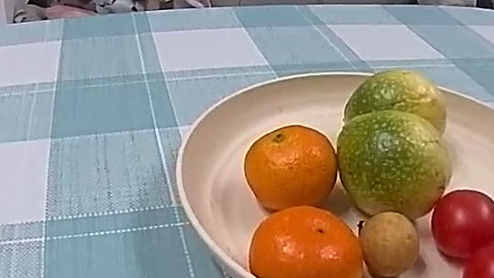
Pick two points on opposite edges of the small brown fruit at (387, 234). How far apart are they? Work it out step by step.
True span ≈ 3.1 cm
Opposite edges: (383, 212), (397, 277)
Span in pixels = √((397 - 383)² + (277 - 212)²) = 66 px
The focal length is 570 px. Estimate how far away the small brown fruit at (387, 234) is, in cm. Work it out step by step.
Distance from the camera = focal length · true span / span in pixels = 570 · 3.1 / 66 = 26.8 cm
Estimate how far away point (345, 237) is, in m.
0.235
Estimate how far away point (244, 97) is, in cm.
35.0
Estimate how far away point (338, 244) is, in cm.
22.9
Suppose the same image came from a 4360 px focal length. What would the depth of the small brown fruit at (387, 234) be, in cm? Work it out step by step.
Distance from the camera = focal length · true span / span in pixels = 4360 · 3.1 / 66 = 204.8 cm
